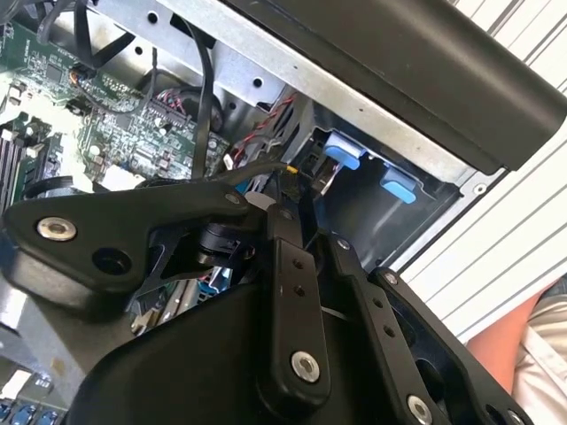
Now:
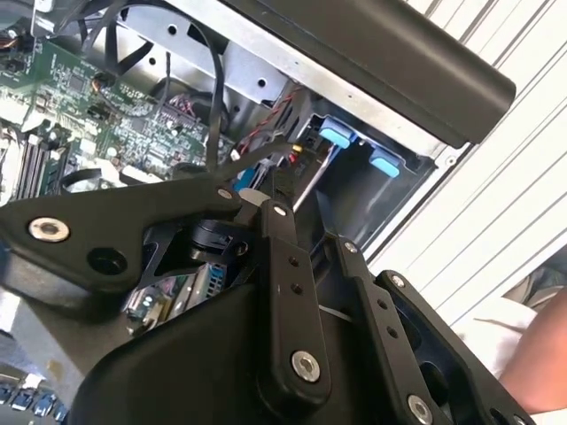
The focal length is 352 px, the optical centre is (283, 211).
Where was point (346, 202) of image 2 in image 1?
[351, 218]
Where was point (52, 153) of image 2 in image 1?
[28, 150]
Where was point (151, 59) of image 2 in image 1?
[138, 48]
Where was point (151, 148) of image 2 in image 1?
[137, 147]
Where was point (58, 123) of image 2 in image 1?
[35, 117]
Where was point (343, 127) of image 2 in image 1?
[351, 143]
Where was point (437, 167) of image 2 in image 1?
[462, 196]
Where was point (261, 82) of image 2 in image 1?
[257, 82]
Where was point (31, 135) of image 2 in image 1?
[4, 131]
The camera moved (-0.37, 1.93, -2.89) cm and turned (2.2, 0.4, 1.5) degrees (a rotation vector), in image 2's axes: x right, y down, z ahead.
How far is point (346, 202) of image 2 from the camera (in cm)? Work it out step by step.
Match in image 1: (351, 218)
Lens distortion: small
With the camera's turn undone = (351, 218) rotated by (-2.2, -0.4, -1.5) degrees = (349, 230)
Shift in y = 230 - 202 = 28 px
Pixels from centre = 230 - 211 = 19 px
Depth = (focal length · move down - pixels from centre · move ahead) / shift = (352 · 1.93 - 19 · (-2.89)) / 28 = (679.36 - (-54.91)) / 28 = 734.27 / 28 = 26.2 cm
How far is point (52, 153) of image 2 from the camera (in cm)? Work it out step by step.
Match in image 1: (28, 150)
Lens distortion: small
With the camera's turn undone = (28, 150) rotated by (-2.2, -0.4, -1.5) degrees = (24, 170)
Shift in x = 24 - 52 = -28 px
Pixels from centre = 24 - 283 = -259 px
Depth = (focal length · move right - pixels from centre · move ahead) / shift = (352 · (-0.37) - (-259) · (-2.89)) / (-28) = (-130.24 - 748.51) / (-28) = -878.75 / (-28) = 31.4 cm
